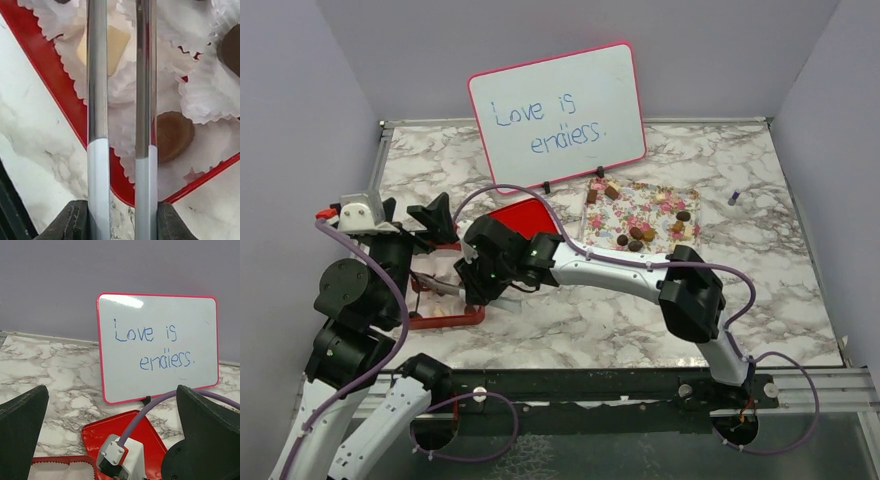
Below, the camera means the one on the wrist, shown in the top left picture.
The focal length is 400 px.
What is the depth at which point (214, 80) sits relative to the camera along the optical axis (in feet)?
0.685

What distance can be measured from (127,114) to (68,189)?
73 mm

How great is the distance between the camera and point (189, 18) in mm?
215

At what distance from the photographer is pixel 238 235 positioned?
0.744ft

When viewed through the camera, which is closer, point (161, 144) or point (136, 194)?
point (136, 194)

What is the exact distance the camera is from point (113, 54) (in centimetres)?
22.7

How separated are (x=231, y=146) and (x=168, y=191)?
0.047 m

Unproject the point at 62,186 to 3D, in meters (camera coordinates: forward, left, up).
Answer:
(0.273, 0.039, -0.046)

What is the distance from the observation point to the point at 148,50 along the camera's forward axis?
0.155 m

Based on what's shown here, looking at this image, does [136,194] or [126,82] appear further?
[126,82]

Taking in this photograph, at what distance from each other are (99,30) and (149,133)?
41mm

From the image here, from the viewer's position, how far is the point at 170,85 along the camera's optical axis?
0.718ft

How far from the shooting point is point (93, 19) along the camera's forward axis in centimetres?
14.9

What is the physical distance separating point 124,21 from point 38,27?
52 mm

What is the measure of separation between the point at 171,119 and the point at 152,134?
0.082 meters

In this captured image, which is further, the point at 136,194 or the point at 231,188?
the point at 231,188

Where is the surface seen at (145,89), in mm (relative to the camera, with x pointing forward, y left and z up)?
(148, -10, 11)

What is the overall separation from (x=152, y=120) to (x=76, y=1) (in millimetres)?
126

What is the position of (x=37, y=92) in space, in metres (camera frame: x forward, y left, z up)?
(0.277, 0.055, 0.018)

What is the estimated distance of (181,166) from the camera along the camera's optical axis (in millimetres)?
227

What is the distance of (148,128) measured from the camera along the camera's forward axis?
0.464 ft
